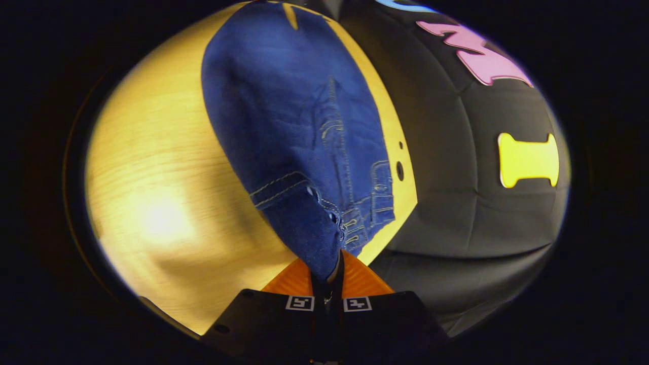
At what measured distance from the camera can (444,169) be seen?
38.6 centimetres

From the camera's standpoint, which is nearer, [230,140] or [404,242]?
[230,140]

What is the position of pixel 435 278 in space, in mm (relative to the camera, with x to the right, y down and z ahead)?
(376, 356, 369)

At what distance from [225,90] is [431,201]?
581 millimetres

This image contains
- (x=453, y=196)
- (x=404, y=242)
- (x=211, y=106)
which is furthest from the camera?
(x=404, y=242)

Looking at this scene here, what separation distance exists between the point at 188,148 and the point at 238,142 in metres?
0.045

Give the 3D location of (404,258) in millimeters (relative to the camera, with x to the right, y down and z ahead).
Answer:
(306, 318, 519)

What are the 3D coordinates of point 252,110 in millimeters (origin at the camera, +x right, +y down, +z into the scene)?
(-62, -74, 114)

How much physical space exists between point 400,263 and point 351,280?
566 mm

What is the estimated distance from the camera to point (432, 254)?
471 millimetres

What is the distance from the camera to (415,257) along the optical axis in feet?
1.649

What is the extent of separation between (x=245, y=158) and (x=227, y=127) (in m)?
0.035

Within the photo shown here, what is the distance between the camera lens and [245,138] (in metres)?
0.114

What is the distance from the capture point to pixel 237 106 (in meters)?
0.106

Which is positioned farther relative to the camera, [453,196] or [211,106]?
[453,196]

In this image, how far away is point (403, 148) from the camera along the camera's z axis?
0.437 metres

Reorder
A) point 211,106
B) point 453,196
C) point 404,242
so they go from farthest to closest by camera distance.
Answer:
point 404,242, point 453,196, point 211,106

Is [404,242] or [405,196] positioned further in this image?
[404,242]

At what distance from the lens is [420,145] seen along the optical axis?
42.6 cm

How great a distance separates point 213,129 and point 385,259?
67.3 centimetres

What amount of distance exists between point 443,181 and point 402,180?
16.0cm

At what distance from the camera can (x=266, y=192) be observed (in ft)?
0.401

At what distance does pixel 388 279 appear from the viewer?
463 millimetres
